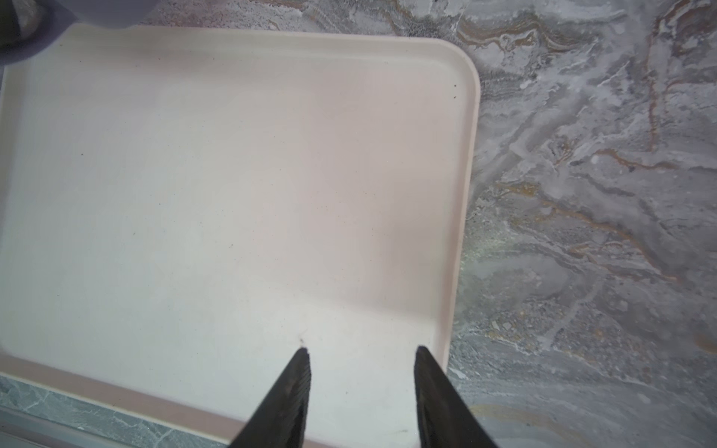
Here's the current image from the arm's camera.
> I need to point straight at the tray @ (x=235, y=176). How much left/right, how much up/down?
A. 9 cm to the left, then 3 cm up
B. 9 cm to the left, then 3 cm down
C. 9 cm to the right, then 3 cm down
D. 9 cm to the right, then 3 cm up
A
> Measured only along the gripper's pointing direction, how far away from the fingertips is the tray?
A. 36 cm
B. 12 cm
C. 21 cm
D. 7 cm
B
